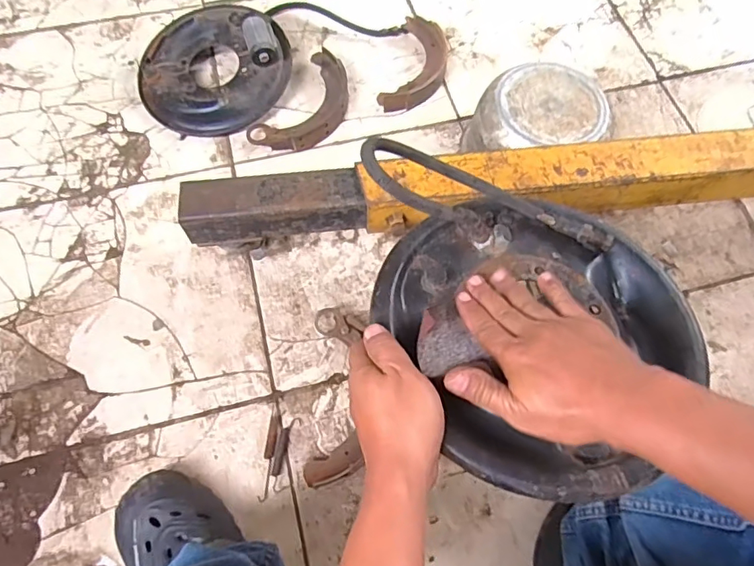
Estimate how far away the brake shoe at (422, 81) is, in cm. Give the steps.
Opposite edges: (420, 16), (384, 112)
Physical span across the view ≈ 18.9 cm
Span in the image = √((420 - 384)² + (112 - 16)²) = 103 px
Focal length ≈ 520 px
Depth = focal length · physical span / span in the image = 520 · 18.9 / 103 = 95.4 cm
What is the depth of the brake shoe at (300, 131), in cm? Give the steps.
Opposite edges: (333, 54), (252, 144)
Physical span across the view ≈ 21.3 cm
Span in the image = √((333 - 252)² + (144 - 54)²) = 121 px
Depth = focal length · physical span / span in the image = 520 · 21.3 / 121 = 91.5 cm
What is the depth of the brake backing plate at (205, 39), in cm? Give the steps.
Opposite edges: (138, 70), (290, 70)
Physical span across the view ≈ 27.0 cm
Span in the image = 290 - 138 = 152 px
Depth = focal length · physical span / span in the image = 520 · 27.0 / 152 = 92.4 cm
